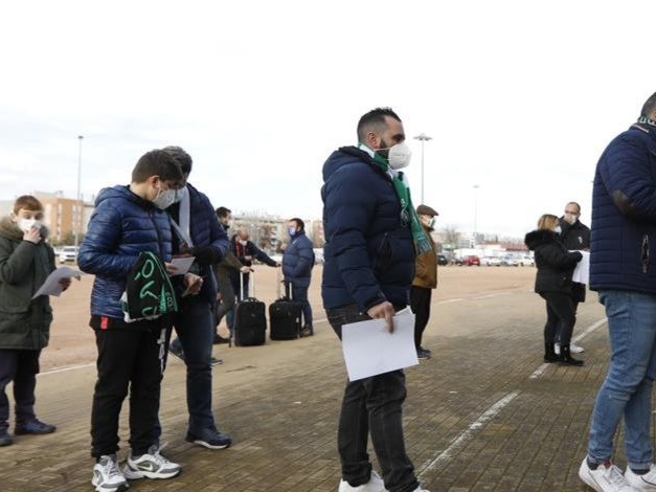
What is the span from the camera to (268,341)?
11359 mm

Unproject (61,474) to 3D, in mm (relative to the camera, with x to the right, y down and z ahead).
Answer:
(-1576, 1360, 4739)

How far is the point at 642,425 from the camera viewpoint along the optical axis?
3.87 meters

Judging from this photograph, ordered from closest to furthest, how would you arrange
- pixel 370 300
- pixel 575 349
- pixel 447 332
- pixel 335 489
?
pixel 370 300
pixel 335 489
pixel 575 349
pixel 447 332

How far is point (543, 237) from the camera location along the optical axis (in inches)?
322

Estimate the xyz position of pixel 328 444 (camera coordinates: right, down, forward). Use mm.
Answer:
(14, 1336, 5139)

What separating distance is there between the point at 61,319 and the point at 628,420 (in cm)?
1346

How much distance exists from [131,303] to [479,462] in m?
2.25

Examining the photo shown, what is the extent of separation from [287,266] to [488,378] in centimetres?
480

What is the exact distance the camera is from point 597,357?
28.7 feet

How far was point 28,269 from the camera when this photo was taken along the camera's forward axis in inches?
229

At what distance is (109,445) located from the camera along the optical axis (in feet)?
14.3

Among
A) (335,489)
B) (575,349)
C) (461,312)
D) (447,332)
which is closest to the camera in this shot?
(335,489)

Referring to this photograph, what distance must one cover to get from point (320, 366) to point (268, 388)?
4.40 ft

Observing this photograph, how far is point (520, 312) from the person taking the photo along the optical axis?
52.6 ft

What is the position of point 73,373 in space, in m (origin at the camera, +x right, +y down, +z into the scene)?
(-2.82, 1.41, 8.80)

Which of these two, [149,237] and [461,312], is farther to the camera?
[461,312]

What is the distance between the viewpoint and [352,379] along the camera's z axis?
3.68m

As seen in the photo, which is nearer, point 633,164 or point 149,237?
point 633,164

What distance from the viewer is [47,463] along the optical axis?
5006mm

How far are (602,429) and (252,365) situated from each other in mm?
5595

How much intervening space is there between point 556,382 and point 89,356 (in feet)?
20.6
